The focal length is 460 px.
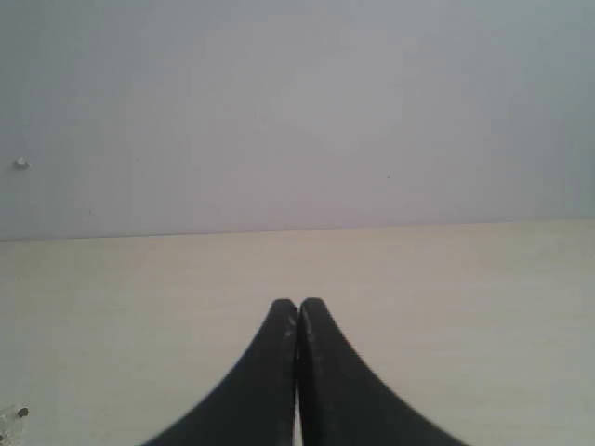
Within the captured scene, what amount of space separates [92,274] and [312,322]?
58.1cm

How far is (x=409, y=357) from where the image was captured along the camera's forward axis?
0.435 metres

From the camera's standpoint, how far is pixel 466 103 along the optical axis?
2.036 feet

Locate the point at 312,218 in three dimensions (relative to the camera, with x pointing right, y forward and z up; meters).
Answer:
(0.026, 0.710, -0.021)

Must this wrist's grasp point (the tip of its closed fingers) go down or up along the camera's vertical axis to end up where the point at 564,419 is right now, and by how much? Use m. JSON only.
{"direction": "down", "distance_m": 0.135}

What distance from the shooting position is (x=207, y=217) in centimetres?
71.5

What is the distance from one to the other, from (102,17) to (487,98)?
0.512 m

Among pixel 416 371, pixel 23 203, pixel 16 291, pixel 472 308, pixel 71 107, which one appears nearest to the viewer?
pixel 416 371

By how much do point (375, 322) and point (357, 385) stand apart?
0.425 meters

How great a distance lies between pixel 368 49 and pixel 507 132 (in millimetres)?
225

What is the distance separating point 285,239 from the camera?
68.5cm

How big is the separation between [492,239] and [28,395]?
58.4 centimetres

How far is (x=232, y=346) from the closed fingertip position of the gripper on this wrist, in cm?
36.5

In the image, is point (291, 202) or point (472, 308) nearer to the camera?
point (472, 308)

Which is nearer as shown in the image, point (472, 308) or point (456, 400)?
point (456, 400)

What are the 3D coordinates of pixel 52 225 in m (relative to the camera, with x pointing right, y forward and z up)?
(-0.384, 0.728, -0.032)

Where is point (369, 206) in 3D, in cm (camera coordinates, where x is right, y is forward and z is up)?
(11.2, 69.6, -0.2)

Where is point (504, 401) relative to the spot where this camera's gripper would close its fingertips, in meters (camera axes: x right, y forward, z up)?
(0.172, 0.261, -0.130)

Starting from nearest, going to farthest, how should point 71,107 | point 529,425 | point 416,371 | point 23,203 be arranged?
point 529,425 < point 416,371 < point 71,107 < point 23,203

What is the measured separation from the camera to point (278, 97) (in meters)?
0.626

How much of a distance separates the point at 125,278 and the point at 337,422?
0.581 metres

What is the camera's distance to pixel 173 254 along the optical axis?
65.6 centimetres

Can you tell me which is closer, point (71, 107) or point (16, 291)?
point (16, 291)

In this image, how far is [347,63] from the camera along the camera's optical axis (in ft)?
1.980

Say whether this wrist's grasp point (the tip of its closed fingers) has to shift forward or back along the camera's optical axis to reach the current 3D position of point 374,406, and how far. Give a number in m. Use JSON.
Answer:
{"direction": "back", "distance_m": 0.048}

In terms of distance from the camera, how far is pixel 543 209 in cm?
68.8

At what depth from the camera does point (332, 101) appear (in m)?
0.626
